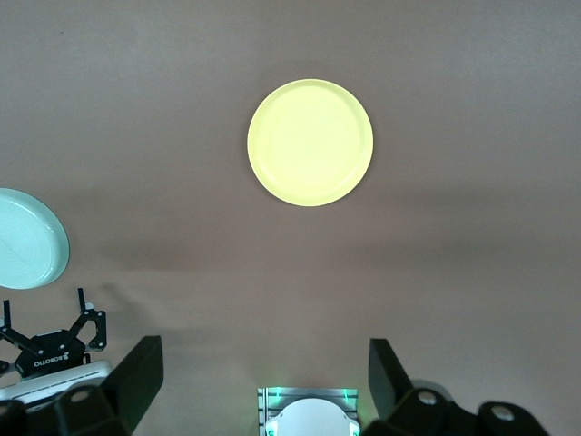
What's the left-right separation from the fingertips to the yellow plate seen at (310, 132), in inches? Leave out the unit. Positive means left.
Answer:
-1.6
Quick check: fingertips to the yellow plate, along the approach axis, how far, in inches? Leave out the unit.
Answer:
14.8
